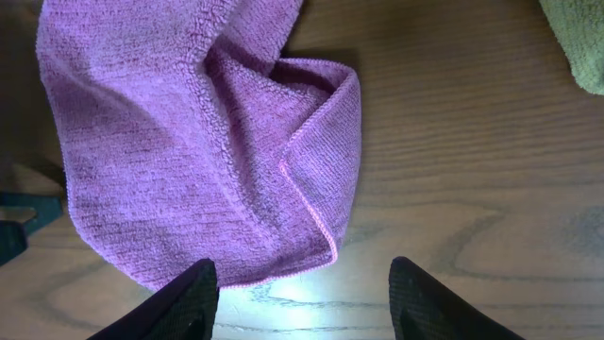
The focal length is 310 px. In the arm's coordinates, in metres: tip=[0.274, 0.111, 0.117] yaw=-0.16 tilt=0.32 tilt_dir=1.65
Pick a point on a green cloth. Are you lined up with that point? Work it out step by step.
Green cloth: at (576, 15)
Spot straight below the gripper: (310, 215)
Gap right in the image ≈ 0.148 m
Gap up in the image ≈ 0.111 m
Image right, in the arm's axes = (cos(yaw), sin(yaw)) = (cos(-0.16), sin(-0.16)) = (0.987, -0.159)
Image up, in the arm's axes = (-sin(yaw), cos(yaw)) = (0.159, 0.987)
Move = gap right × image right + gap up × image up = 0.148 × (0.987, -0.159) + 0.111 × (0.159, 0.987) = (0.164, 0.086) m
New position = tip + move = (0.274, 0.111) + (0.164, 0.086) = (0.438, 0.197) m
Length of the move = √(0.164² + 0.086²) = 0.185 m
Lined up (within 0.02 m)? 0.185 ≥ 0.02, so no
